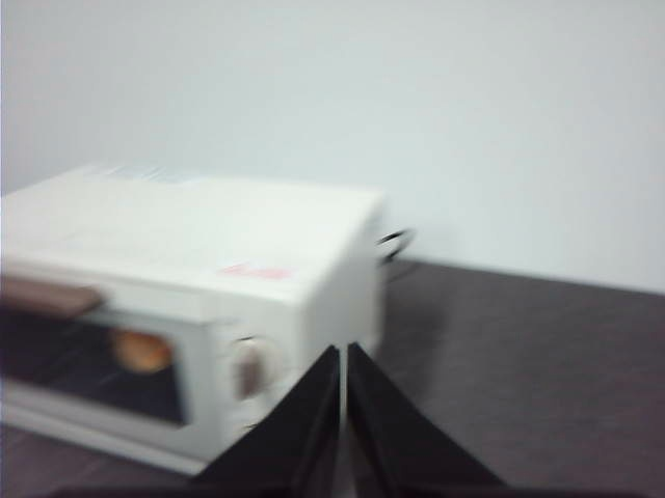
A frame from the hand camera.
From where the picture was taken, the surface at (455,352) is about 54.8 cm away.
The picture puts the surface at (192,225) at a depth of 38.4 cm.
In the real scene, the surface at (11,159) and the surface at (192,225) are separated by 79.2 cm, point to point.
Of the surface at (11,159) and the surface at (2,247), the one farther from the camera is the surface at (11,159).
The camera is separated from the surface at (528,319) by 60.6 cm.
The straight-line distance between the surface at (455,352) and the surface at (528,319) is 12.6 cm.
